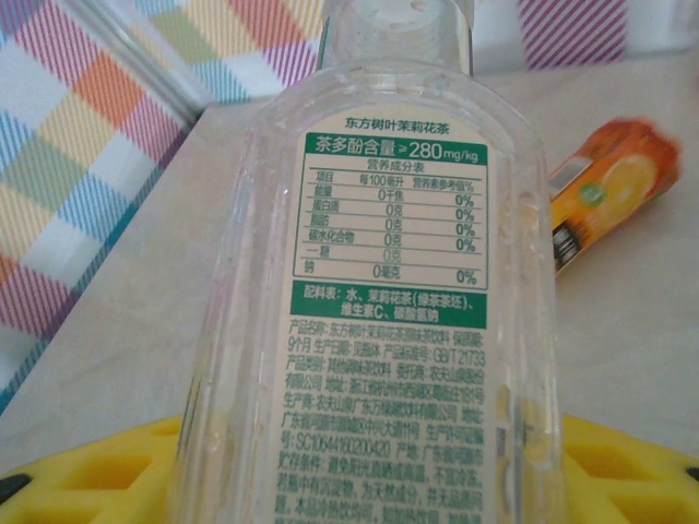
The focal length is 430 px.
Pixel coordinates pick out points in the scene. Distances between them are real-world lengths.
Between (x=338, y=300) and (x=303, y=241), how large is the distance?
11 millimetres

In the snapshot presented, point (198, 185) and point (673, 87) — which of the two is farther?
point (198, 185)

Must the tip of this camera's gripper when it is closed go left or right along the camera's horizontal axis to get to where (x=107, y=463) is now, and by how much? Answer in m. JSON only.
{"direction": "left", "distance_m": 0.038}

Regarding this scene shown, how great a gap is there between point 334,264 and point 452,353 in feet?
0.071

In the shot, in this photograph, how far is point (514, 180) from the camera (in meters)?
0.069

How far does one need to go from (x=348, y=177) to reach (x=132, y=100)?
801 millimetres

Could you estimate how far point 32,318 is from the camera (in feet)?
2.154

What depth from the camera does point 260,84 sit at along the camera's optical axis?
66.7 cm

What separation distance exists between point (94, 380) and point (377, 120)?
0.580 metres

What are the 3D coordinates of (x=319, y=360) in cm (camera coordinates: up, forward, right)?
(-1.4, 6.1, -0.4)

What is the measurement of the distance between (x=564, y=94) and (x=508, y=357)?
1.423 ft

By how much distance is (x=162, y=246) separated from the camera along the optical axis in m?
0.609

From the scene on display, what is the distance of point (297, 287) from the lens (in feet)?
0.212

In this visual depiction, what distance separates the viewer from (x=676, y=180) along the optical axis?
297mm

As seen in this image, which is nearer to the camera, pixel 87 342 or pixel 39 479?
pixel 39 479

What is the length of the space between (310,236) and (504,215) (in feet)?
0.100

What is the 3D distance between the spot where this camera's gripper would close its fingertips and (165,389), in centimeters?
43.0

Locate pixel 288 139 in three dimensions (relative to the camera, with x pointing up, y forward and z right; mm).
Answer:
(21, 72, -9)

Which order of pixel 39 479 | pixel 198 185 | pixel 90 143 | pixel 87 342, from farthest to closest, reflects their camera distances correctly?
1. pixel 90 143
2. pixel 198 185
3. pixel 87 342
4. pixel 39 479

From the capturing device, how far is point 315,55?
0.566 m

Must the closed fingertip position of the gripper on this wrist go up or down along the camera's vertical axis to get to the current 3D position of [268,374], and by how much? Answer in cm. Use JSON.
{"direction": "up", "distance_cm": 1.9}

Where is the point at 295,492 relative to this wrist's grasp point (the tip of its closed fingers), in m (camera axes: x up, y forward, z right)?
(0.004, -0.036, -0.008)

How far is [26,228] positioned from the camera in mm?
633

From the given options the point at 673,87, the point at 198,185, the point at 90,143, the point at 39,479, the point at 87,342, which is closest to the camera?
the point at 39,479

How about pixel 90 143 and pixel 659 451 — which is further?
pixel 90 143

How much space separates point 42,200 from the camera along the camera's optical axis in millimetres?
643

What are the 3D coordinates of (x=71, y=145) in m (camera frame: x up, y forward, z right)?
(0.185, 0.666, -0.427)
